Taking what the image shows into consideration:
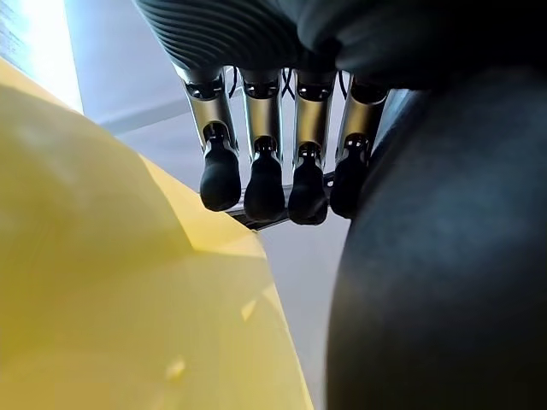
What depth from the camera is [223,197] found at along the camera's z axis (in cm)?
11.1

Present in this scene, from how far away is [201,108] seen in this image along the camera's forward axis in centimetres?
10.8

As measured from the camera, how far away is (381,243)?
0.065m

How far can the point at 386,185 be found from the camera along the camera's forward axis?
68 mm

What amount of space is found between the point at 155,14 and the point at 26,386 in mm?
126

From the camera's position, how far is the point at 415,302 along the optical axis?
2.10 inches

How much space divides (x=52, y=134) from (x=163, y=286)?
0.092 metres

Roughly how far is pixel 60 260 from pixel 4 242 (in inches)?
0.76

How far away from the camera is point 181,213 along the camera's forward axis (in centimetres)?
18.1

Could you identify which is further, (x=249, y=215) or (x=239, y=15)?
(x=249, y=215)

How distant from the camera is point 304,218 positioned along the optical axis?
0.372ft

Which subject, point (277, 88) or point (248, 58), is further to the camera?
point (277, 88)

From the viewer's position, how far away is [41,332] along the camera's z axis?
93 millimetres

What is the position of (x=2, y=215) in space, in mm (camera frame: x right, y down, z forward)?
(-107, -2, 103)

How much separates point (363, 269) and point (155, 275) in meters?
0.116

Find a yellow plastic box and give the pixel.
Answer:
(112, 283)

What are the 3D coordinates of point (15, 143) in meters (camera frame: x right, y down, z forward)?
(-0.114, -0.033, 0.115)
